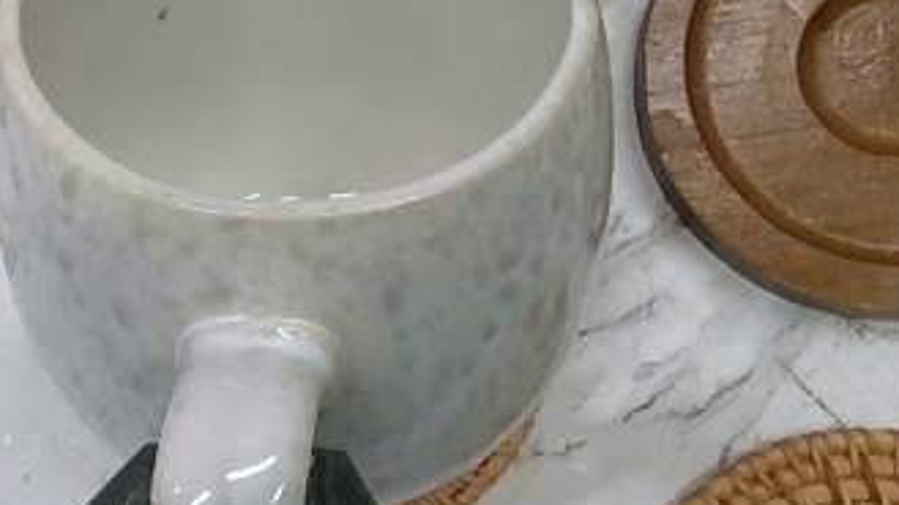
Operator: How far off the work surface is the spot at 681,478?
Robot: Approx. 0.000 m.
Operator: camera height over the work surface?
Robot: Approx. 0.250 m.
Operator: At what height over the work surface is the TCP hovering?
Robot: Approx. 0.103 m.
